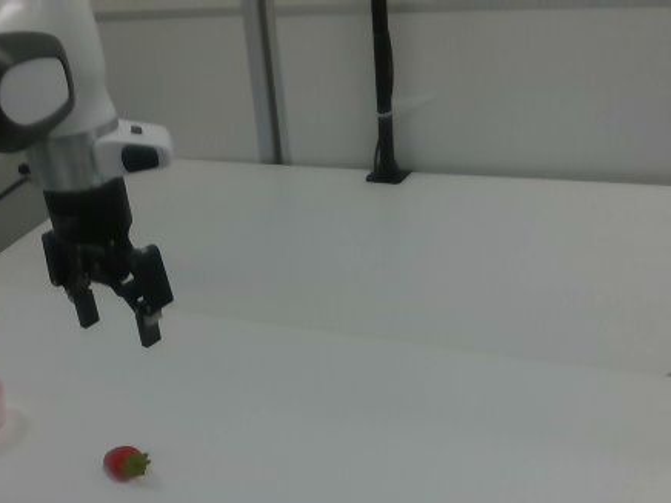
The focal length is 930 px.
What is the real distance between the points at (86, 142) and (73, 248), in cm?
13.2
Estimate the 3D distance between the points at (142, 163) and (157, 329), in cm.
16.5
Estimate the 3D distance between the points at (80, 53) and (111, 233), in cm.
16.2
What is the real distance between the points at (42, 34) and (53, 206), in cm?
16.0
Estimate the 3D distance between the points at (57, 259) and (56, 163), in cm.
14.5
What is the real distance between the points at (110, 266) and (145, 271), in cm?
4.6
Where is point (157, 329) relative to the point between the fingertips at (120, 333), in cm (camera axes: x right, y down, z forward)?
4.2, -0.2, -3.9
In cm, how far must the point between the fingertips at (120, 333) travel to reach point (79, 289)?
6.2
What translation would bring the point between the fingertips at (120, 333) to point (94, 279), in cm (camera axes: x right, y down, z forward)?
-2.0, -5.1, -3.7
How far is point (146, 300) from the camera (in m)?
0.876
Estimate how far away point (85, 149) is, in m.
0.815
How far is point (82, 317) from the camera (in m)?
0.966
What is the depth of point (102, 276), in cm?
89.3
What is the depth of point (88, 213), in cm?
84.9
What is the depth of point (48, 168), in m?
0.823
